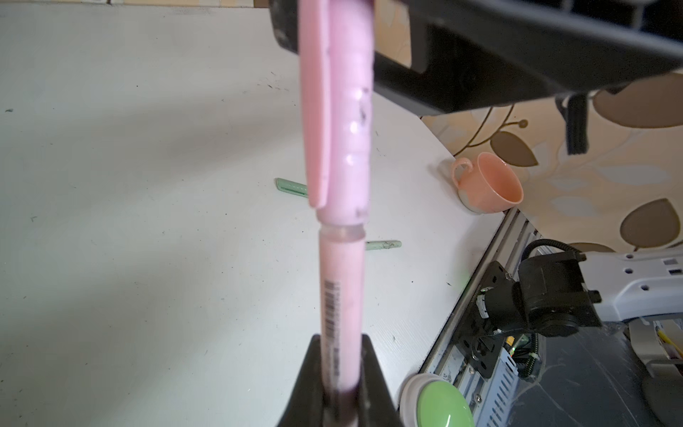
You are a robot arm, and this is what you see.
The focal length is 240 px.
i need the depth for the surface at 191,70
A rough figure will do. 391 mm
Estimate how far the pink pen at 340,288 lies from the pink cap at 343,110 in the physical scene. A rough figure will do. 37 mm
Please tell me the depth of the pink cap at 343,110 as seen from the camera. A rough figure will do. 48 mm
